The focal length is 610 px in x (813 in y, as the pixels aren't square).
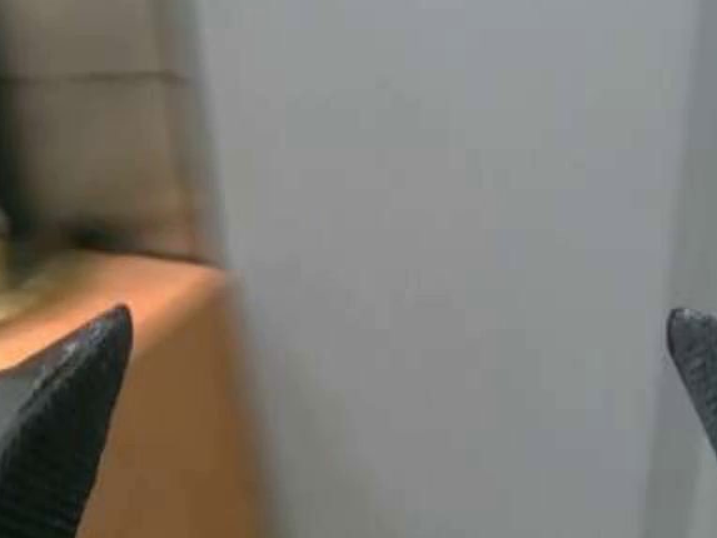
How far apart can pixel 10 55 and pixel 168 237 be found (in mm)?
311

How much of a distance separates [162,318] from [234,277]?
0.107 m

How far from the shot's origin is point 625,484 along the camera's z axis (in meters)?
0.631

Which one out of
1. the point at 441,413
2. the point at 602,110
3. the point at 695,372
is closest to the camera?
the point at 695,372

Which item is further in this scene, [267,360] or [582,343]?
[267,360]

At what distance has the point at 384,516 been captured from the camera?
0.807 m

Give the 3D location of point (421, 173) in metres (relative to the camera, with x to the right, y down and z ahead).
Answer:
(0.062, -0.073, 0.630)

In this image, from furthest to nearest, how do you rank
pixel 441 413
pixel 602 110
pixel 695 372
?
1. pixel 441 413
2. pixel 602 110
3. pixel 695 372

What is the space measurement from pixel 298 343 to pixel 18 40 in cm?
51.5

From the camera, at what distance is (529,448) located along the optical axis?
0.670 metres

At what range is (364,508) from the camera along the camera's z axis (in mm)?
819

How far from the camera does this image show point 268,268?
0.765 m

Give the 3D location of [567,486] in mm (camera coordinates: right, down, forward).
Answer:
(228, 179, 663)

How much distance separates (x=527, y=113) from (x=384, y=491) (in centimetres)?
41.4

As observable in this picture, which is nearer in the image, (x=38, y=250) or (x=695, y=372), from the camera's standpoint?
(x=695, y=372)

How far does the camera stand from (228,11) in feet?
2.228

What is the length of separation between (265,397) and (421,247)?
1.017 feet

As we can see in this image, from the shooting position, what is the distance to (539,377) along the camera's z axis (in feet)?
2.093

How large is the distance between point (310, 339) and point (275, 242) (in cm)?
10.3

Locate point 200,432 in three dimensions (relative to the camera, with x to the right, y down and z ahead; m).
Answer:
(-0.212, 0.163, 0.800)

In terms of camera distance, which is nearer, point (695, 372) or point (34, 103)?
point (695, 372)

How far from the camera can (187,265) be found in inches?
32.82

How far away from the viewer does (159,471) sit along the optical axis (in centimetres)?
73.8
